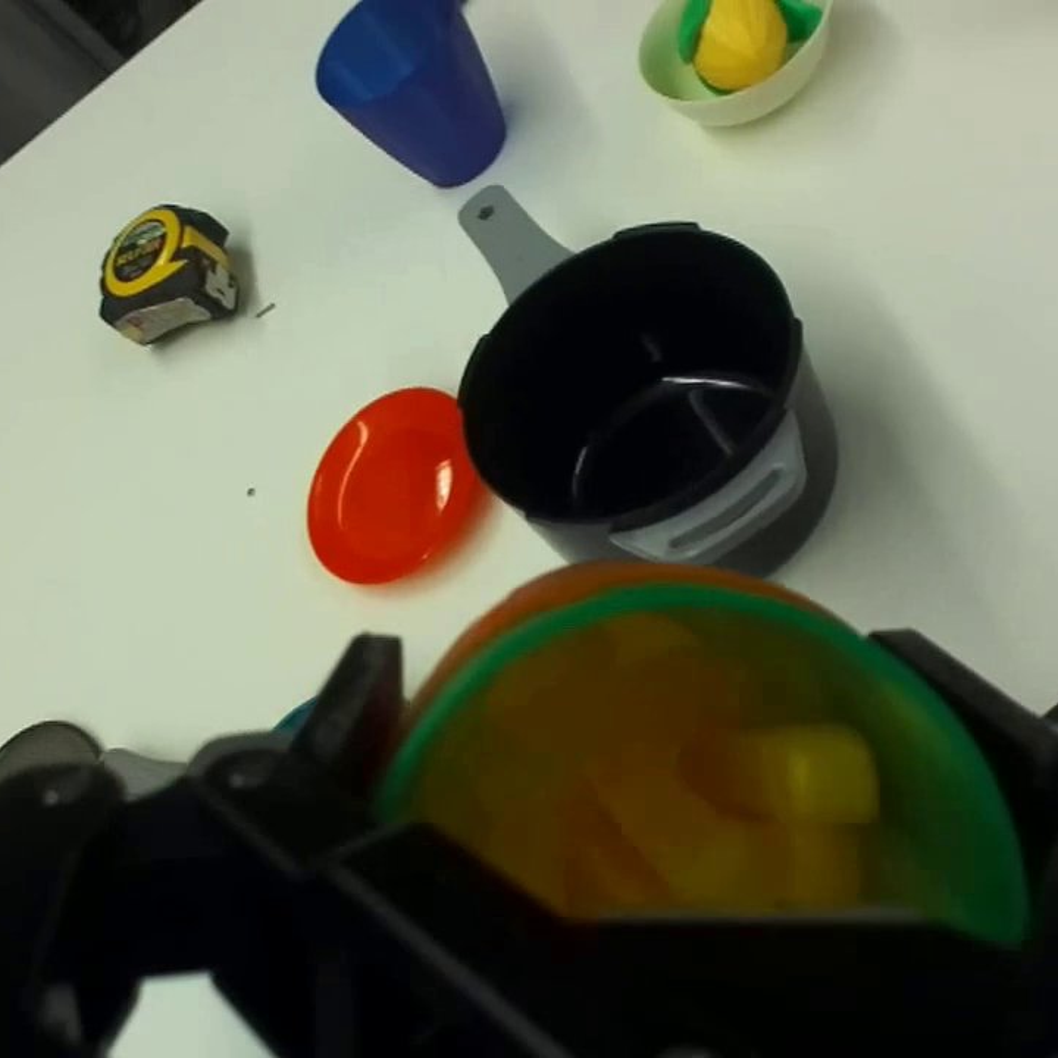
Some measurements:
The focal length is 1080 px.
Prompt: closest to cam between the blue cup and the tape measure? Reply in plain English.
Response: Pretty sure it's the blue cup.

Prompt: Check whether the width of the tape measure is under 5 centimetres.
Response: Nope

